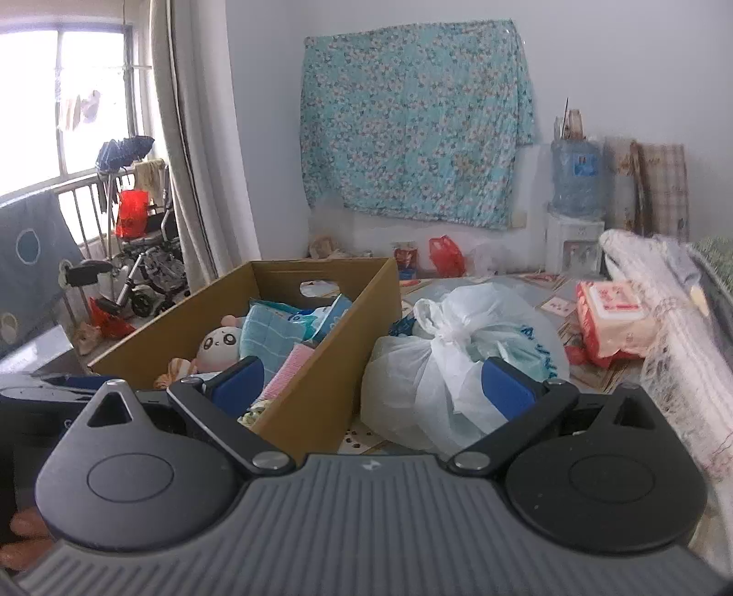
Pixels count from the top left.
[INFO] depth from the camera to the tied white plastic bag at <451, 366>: 0.29 m
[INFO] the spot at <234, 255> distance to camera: 1.67 m
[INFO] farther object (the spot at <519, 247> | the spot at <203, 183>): The spot at <519, 247>
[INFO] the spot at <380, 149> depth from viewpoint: 1.83 m
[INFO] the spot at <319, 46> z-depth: 1.68 m
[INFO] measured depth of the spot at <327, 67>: 1.72 m
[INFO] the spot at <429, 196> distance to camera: 1.86 m
